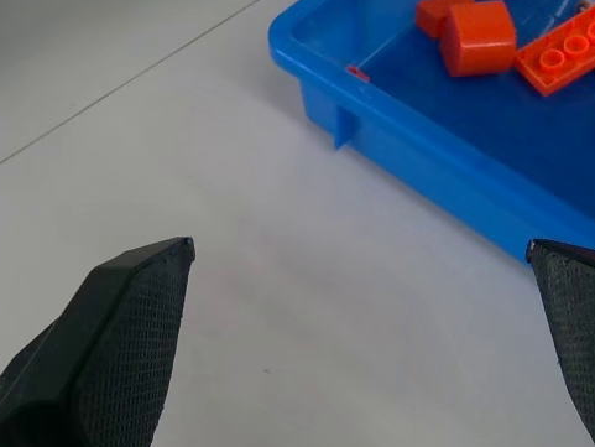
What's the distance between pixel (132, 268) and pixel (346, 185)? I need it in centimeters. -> 17.9 cm
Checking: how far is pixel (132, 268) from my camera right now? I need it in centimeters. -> 7.7 cm
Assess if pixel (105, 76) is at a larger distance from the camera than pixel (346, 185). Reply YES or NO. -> YES
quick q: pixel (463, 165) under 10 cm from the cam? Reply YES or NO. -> NO
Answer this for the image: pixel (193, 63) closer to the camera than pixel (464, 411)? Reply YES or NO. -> NO
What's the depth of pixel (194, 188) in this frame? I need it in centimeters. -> 25.0 cm
